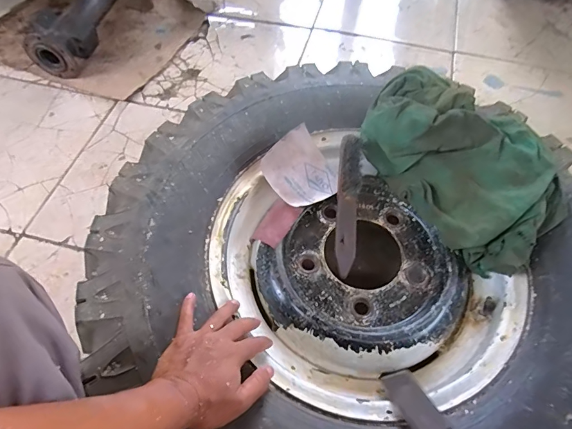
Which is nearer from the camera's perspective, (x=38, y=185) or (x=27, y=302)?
(x=27, y=302)

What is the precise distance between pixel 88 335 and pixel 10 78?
84.7 cm

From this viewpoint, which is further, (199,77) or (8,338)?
(199,77)

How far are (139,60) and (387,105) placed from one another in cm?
75.2

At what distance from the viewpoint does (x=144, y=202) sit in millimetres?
554

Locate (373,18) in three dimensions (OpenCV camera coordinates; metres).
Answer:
(0.312, -0.702, 1.391)

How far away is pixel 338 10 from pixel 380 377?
1.292 m

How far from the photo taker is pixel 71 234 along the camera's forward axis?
76.2 cm

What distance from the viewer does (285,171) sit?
610 mm

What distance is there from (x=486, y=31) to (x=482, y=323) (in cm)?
98.1

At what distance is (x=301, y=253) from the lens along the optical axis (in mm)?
575

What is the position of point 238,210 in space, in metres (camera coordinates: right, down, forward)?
(-0.073, -0.005, 0.600)

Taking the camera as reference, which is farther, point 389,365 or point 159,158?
point 159,158

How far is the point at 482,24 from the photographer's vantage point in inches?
46.13

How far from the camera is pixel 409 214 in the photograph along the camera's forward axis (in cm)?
61.4

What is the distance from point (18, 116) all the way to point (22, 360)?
33.89 inches

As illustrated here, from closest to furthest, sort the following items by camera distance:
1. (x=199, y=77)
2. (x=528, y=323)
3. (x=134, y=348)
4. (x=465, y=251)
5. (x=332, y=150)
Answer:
(x=134, y=348)
(x=528, y=323)
(x=465, y=251)
(x=332, y=150)
(x=199, y=77)

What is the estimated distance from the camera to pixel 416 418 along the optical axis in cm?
41.5

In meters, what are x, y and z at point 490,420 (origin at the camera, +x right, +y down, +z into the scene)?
(0.223, 0.225, 0.424)

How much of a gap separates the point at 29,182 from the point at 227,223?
1.735 feet

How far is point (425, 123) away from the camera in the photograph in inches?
22.61

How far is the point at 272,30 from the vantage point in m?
1.128

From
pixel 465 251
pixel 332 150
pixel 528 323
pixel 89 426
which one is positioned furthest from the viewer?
pixel 332 150
